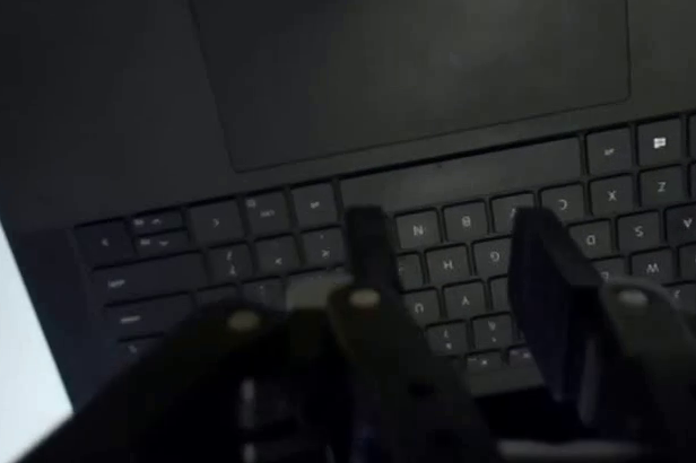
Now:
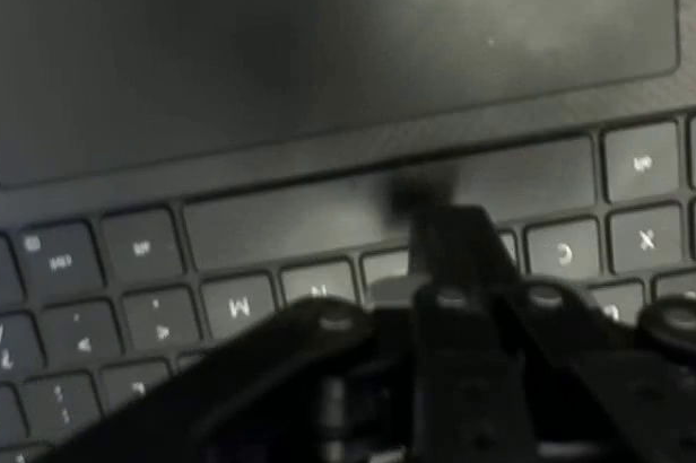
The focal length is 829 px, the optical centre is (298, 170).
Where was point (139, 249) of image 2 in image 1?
[313, 205]
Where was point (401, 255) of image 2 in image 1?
[469, 206]
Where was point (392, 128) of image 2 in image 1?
[461, 134]
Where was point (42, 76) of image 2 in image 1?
[261, 110]
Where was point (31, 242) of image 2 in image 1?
[250, 202]
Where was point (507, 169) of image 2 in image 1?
[529, 157]
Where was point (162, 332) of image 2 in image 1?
[324, 253]
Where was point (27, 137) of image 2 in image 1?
[251, 144]
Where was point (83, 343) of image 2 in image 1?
[277, 260]
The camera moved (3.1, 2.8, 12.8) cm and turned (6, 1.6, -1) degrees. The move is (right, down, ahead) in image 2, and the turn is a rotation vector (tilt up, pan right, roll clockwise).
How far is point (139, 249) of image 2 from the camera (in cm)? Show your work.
In image 1: (313, 205)
Lens distortion: small
With the camera's turn undone = (313, 205) rotated by (-6, -1.6, 1) degrees = (288, 293)
Disparity in x = 288 - 139 = 149 px
Pixels from centre = 288 - 298 = -10 px
Depth = (focal length * move right - pixels from centre * move ahead) / disparity = (829 * 3.1 - (-10) * 12.8) / 149 = (2569.9 - (-128)) / 149 = 2697.9 / 149 = 18.1 cm
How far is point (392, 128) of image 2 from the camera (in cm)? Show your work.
In image 1: (461, 134)
Lens distortion: small
With the camera's turn undone = (461, 134) rotated by (-6, -1.6, 1) degrees = (437, 224)
Disparity in y = 224 - 128 = 96 px
Pixels from centre = 224 - 170 = 54 px
Depth = (focal length * move down - pixels from centre * move ahead) / disparity = (829 * 2.8 - 54 * 12.8) / 96 = (2321.2 - 691.2) / 96 = 1630 / 96 = 17.0 cm
